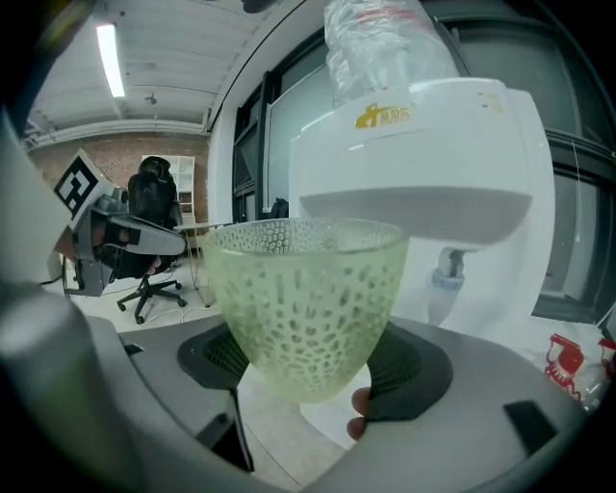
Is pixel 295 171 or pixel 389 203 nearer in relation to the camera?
pixel 389 203

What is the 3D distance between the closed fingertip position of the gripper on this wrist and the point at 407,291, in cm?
12.4

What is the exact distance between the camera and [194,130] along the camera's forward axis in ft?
6.870

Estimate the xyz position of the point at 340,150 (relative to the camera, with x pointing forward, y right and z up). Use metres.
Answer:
(0.141, 0.034, 0.099)

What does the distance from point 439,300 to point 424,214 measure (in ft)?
0.301

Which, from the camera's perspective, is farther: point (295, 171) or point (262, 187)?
point (262, 187)

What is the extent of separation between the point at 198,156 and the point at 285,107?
2.540 m

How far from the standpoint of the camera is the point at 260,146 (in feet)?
4.578

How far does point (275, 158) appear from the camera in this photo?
1.336 meters

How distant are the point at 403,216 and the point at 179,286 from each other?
1859 millimetres

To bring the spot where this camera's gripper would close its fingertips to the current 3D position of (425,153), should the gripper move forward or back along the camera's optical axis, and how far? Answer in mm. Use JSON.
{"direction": "back", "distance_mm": 20}

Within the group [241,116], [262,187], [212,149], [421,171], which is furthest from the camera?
[212,149]

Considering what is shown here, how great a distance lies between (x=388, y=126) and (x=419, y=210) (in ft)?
0.273

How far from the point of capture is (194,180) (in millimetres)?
2468

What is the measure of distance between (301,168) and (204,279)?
74.11 inches

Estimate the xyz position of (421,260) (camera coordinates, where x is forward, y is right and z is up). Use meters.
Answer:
(0.129, 0.117, -0.019)

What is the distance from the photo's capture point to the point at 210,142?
2388 mm

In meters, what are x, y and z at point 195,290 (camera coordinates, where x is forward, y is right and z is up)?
(1.226, -1.157, -0.493)

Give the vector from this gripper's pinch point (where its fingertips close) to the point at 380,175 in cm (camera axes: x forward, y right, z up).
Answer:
(1.0, 7.1, 11.3)

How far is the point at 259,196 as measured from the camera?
58.66 inches

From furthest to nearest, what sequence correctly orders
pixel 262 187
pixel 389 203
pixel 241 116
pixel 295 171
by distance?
pixel 241 116 > pixel 262 187 > pixel 295 171 > pixel 389 203

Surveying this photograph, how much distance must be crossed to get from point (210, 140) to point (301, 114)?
2749mm

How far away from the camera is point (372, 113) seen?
108 mm

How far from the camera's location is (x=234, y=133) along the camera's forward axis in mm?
1923

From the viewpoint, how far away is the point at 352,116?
12.3 centimetres

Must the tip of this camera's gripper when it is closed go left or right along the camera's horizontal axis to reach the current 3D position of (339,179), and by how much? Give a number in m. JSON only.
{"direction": "right", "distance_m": 0.039}

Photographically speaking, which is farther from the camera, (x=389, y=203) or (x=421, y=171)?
(x=389, y=203)
